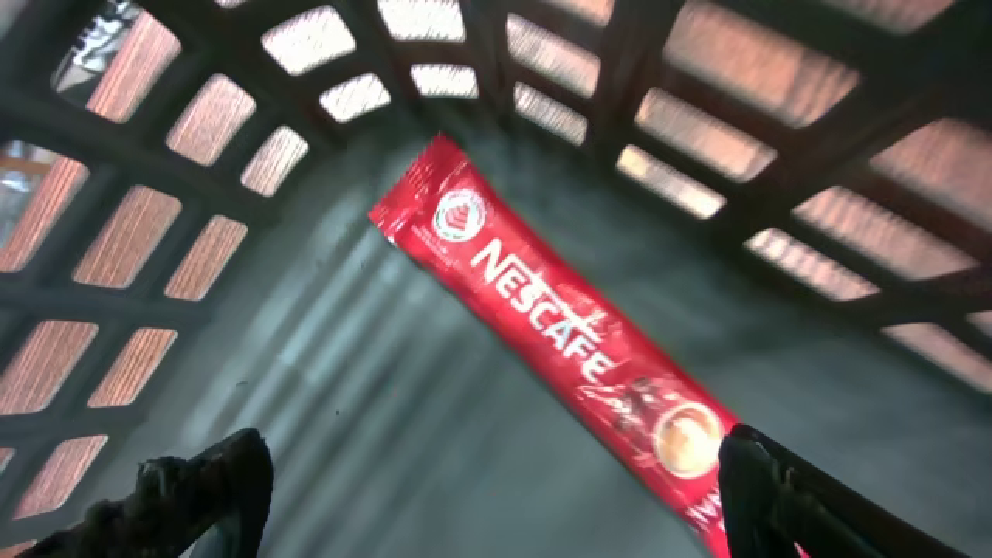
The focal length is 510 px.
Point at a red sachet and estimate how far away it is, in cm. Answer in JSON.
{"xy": [653, 416], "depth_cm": 13.1}
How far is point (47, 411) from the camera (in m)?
0.122
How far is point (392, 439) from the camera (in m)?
0.144
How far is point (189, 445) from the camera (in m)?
0.150
